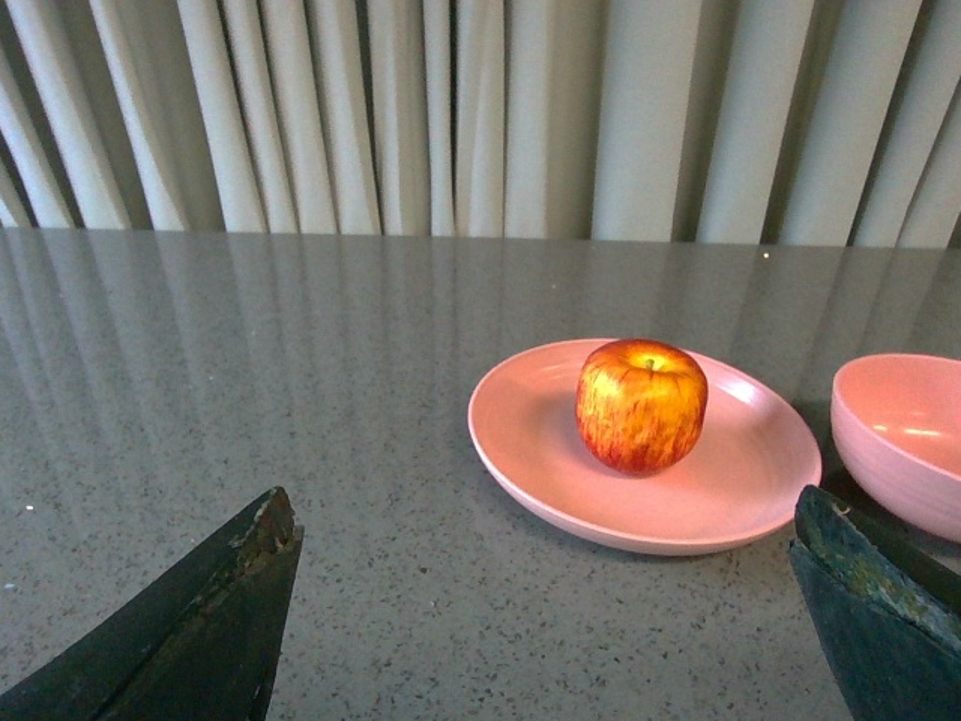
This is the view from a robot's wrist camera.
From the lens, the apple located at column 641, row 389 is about 30.1 centimetres away.
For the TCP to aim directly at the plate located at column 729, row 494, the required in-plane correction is 12.5 centimetres right and 15.0 centimetres down.
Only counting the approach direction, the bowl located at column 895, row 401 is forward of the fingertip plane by 22.4 centimetres.
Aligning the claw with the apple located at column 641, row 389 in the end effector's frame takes 7.3 centimetres right and 9.0 centimetres down.
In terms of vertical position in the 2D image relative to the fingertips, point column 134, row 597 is further down.
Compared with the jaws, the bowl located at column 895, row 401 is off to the right.
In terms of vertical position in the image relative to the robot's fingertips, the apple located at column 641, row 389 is further up.
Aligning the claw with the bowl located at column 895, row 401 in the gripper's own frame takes 24.3 centimetres right and 12.8 centimetres down.
